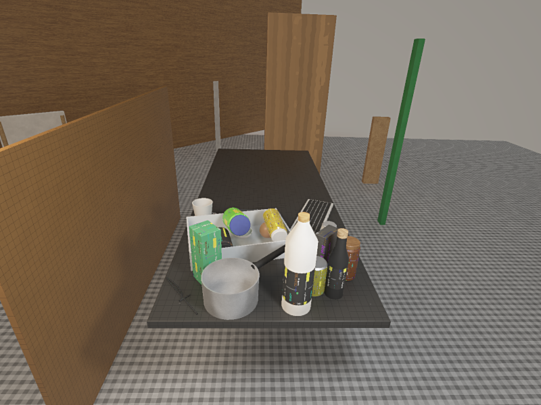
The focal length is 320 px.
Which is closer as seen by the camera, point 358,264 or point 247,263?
point 247,263

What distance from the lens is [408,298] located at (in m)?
1.905

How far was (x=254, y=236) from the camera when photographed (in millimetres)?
1308

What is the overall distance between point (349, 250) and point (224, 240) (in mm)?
438

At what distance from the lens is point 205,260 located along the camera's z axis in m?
0.979

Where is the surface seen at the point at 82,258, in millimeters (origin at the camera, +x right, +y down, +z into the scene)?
(-700, 207, 1183)

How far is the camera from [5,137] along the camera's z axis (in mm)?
2170

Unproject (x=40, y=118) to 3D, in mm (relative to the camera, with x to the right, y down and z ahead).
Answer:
(-1653, -606, 2293)

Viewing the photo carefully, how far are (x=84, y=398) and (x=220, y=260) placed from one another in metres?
0.820

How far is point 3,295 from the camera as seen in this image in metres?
0.825

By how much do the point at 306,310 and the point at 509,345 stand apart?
4.477 feet

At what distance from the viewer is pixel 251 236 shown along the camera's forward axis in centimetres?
130.7

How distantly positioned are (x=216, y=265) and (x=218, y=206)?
1.930ft

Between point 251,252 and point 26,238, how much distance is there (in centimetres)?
66.9

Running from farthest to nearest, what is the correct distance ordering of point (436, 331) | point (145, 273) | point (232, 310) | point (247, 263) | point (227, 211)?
1. point (145, 273)
2. point (436, 331)
3. point (227, 211)
4. point (247, 263)
5. point (232, 310)

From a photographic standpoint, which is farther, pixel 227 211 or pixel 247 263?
pixel 227 211

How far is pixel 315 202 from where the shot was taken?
1.593m

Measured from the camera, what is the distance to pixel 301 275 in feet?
2.834

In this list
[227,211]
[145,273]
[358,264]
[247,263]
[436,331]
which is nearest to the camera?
[247,263]

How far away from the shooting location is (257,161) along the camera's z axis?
219.1 centimetres

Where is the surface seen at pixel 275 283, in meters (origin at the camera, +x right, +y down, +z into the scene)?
(0.017, 0.269, 1.052)

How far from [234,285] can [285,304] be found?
19.3 cm

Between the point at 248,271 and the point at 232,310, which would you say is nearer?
the point at 232,310
